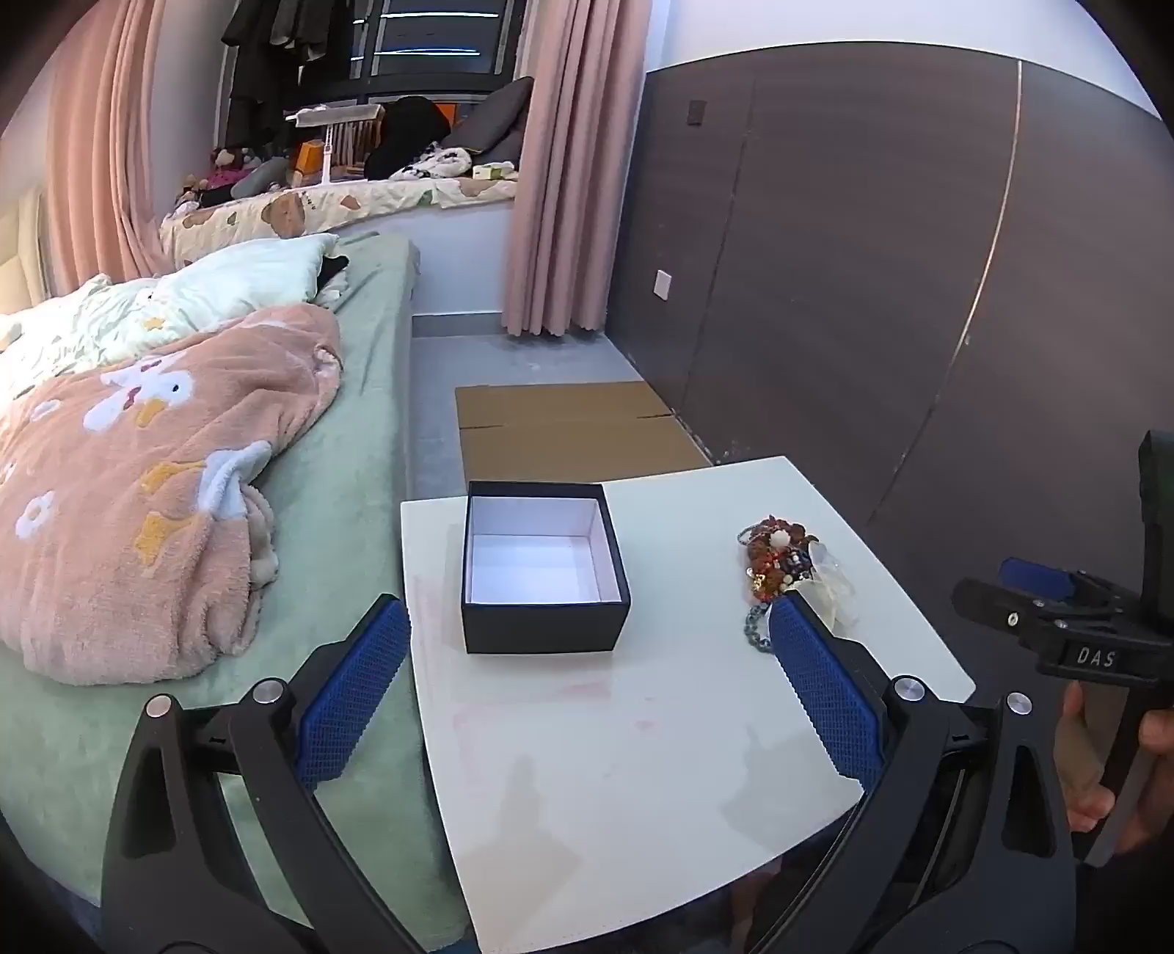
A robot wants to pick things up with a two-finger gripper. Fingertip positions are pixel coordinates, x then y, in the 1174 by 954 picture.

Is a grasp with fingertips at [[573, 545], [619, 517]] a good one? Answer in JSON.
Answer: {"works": true}

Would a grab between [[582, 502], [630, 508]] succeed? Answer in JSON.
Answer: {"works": false, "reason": "slips"}

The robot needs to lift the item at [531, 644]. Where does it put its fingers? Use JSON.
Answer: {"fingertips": [[579, 572], [632, 573]]}

